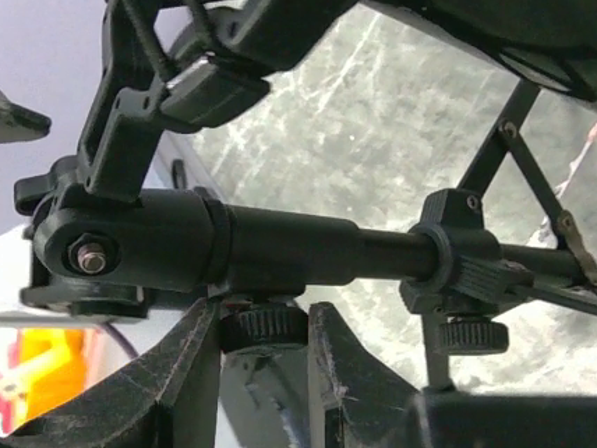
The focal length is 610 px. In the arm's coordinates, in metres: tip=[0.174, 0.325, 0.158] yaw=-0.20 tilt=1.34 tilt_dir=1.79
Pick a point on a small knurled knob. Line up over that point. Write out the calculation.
Small knurled knob: pixel (264, 324)
Going straight down, the gripper lands at: (462, 324)
Offset right in the image ≈ 0.008 m, ignoring height (the point only appears left of the landing spot because of the viewpoint)
Offset up in the image ≈ -0.004 m
Image right, in the arm's axes = (cos(yaw), sin(yaw)) = (cos(-0.20), sin(-0.20)) = (0.980, -0.199)
Image up, in the arm's axes = (-sin(yaw), cos(yaw)) = (0.199, 0.980)
Move = offset right * image right + offset up * image up = 0.008 * (0.980, -0.199) + (-0.004) * (0.199, 0.980) = (0.007, -0.006) m
Target = tip + move = (0.174, 0.325) + (0.007, -0.006) = (0.181, 0.319) m
Distance to move = sqrt(0.007^2 + (-0.006)^2) = 0.009 m
Already lined up (within 0.02 m)? 0.009 < 0.02, so yes
